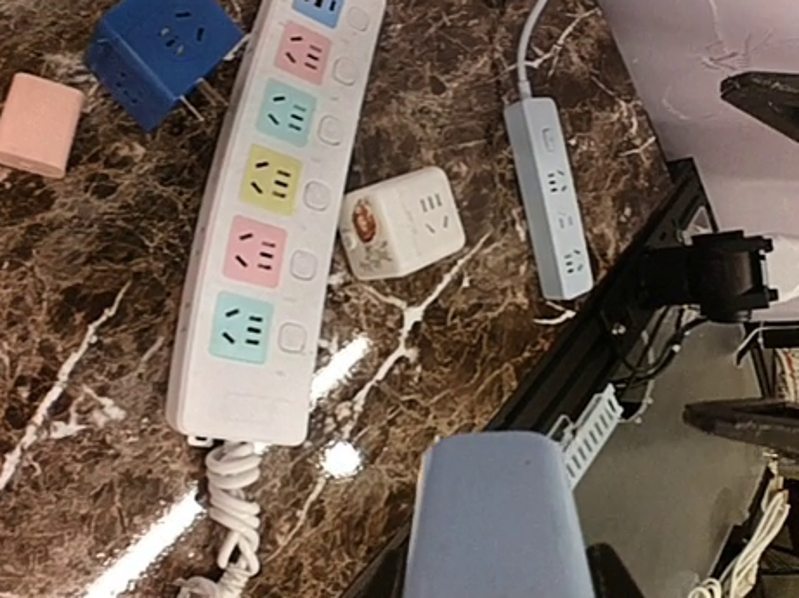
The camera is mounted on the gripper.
If the white power strip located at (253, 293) and the white adapter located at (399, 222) were swept rightward together in the camera's view, which of the white power strip or the white adapter would be at the back, liable to be bumped from behind?
A: the white adapter
B: the white power strip
B
Someone behind the camera has a finger on the white adapter. Should I tell them to slide it right or left to reach the white power strip?
A: left
B: right
A
